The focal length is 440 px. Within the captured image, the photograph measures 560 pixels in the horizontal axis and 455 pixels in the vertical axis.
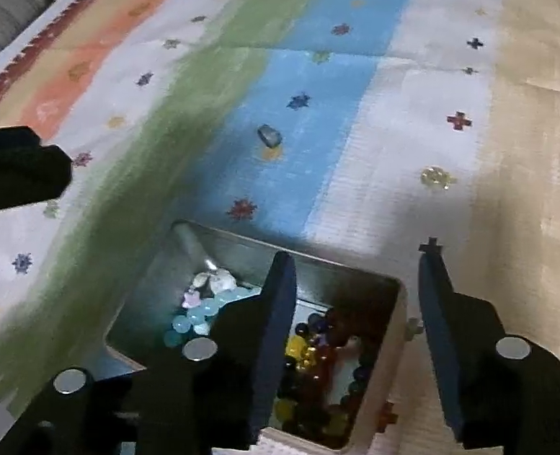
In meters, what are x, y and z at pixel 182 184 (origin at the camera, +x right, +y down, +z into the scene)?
(-0.081, -0.033, 0.363)

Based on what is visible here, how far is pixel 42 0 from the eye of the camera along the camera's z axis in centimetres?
67.1

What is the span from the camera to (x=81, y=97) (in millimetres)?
471

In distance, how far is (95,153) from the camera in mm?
410

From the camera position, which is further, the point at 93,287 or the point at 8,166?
the point at 93,287

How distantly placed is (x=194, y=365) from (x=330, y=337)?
0.192 m

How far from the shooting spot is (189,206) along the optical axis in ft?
1.145

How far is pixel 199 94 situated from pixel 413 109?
208 mm

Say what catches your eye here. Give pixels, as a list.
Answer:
- aqua bracelet (197, 317)

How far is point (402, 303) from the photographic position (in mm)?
204

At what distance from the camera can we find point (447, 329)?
8.5cm

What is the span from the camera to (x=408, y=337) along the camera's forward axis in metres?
0.255

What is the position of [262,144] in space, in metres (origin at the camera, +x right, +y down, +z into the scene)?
(-0.015, -0.069, 0.367)

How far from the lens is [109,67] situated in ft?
1.608

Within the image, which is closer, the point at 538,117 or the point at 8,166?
the point at 8,166

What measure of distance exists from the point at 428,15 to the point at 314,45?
0.127m

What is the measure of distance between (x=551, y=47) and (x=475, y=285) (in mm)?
266

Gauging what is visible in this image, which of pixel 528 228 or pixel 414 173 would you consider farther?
pixel 414 173
